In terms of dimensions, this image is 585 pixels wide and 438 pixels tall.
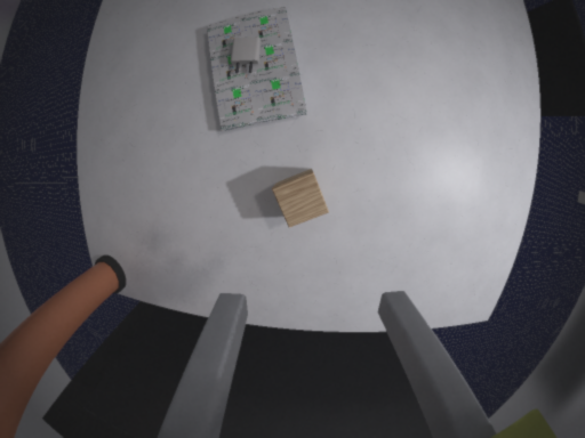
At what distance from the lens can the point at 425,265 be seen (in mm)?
372

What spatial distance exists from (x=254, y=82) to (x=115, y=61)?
0.303 m

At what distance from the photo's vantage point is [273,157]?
333mm

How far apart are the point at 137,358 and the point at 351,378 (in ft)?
2.042

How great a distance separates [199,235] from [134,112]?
0.825 feet

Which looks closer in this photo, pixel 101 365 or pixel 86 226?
pixel 86 226

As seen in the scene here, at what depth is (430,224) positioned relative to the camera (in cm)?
35.0

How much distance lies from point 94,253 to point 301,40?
0.596m

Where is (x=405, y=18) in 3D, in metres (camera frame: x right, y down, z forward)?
(0.183, -0.327, 0.252)

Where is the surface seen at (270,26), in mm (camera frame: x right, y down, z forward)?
(-32, -276, 257)

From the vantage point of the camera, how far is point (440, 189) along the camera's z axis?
333 mm

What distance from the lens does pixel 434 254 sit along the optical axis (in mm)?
366

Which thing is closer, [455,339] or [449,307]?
[449,307]

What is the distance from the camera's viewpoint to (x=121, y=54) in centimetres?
28.0

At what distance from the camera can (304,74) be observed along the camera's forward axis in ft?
0.967

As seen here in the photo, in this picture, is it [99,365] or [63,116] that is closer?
[99,365]

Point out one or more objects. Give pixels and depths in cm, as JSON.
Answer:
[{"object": "book", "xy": [266, 76], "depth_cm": 28.1}, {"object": "cube", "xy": [299, 197], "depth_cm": 29.1}, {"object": "charger", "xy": [246, 51], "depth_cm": 25.6}]

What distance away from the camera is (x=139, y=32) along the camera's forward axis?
0.268m
